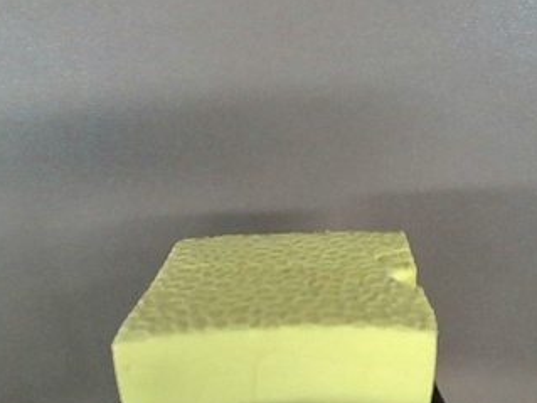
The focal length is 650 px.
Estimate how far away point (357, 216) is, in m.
0.243
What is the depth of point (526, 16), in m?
0.231
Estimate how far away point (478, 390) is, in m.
0.245
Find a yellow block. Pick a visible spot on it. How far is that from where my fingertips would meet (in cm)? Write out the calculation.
Where the fingertips would meet: pixel (290, 368), depth: about 16.4 cm
Yellow block: pixel (275, 354), depth: about 11.4 cm
Ahead = object depth - fingertip depth = 11.4 - 16.4 = -5.0 cm
Right of the fingertips: about 0.1 cm
Down from the fingertips: about -2.0 cm
Distance = sqrt(ahead^2 + right^2 + down^2) = sqrt((-5.0)^2 + 0.1^2 + (-2.0)^2) = 5.4 cm
